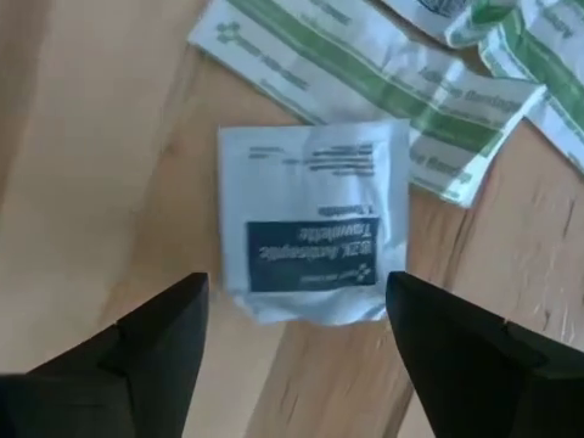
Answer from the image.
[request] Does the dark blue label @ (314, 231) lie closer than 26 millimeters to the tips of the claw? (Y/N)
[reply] Y
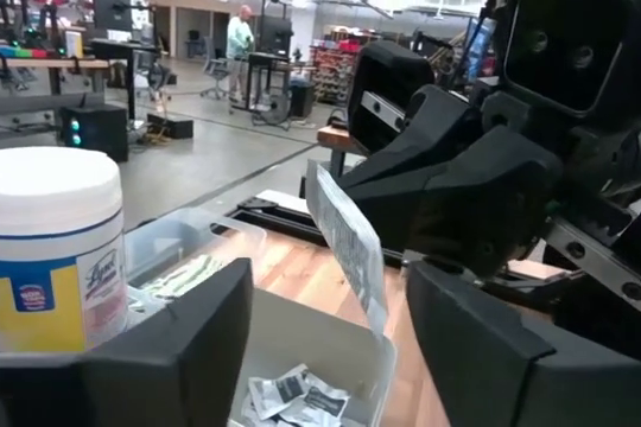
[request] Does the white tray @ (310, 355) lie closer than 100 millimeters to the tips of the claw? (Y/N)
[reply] N
